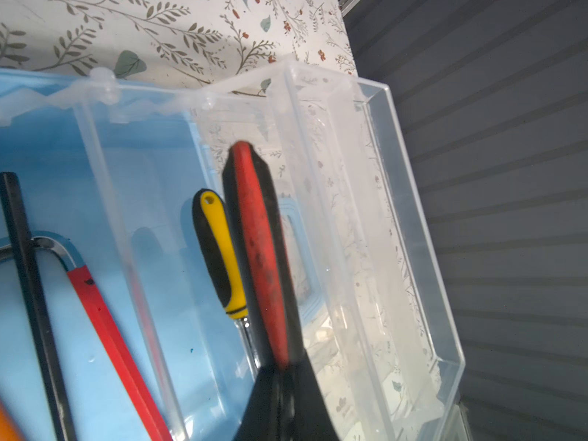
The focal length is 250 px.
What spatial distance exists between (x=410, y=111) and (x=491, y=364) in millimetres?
457

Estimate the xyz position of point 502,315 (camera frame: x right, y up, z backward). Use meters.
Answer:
(0.354, -0.151, -0.436)

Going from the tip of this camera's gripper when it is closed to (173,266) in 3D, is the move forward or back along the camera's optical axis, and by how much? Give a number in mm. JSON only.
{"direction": "forward", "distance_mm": 97}

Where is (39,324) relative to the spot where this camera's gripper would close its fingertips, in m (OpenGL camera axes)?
(-0.135, -0.002, -0.036)

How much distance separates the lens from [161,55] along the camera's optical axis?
217 mm

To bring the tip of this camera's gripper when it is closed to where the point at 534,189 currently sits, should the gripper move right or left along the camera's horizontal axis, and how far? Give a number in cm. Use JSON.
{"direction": "right", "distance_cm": 35.7}

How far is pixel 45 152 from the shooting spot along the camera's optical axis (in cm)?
15.0

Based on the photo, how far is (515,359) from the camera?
43.6cm

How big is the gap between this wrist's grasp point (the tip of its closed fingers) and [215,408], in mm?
146

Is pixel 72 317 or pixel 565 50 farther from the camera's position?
pixel 565 50

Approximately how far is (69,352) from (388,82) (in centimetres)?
57.6

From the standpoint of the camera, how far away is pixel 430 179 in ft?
1.552

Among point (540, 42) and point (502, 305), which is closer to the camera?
point (540, 42)

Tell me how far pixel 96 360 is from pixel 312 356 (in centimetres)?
19.7

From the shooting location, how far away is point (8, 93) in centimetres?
10.1

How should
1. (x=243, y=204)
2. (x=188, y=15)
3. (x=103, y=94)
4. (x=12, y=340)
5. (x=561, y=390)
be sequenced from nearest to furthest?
(x=243, y=204), (x=103, y=94), (x=12, y=340), (x=188, y=15), (x=561, y=390)

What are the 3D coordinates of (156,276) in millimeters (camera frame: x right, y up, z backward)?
(-104, -39, -182)

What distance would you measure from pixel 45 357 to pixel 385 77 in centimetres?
58.6

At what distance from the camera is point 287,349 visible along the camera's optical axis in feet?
0.243

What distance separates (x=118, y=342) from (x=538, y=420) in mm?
639

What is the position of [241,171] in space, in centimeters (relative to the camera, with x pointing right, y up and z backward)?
(-1.5, 1.3, -6.9)

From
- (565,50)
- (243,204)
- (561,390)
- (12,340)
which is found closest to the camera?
(243,204)

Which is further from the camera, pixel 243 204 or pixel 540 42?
pixel 540 42

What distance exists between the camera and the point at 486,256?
1.428 ft

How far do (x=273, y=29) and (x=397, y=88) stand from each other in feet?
0.906

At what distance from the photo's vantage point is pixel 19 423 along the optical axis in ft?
0.417

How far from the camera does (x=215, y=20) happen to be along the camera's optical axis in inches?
10.38
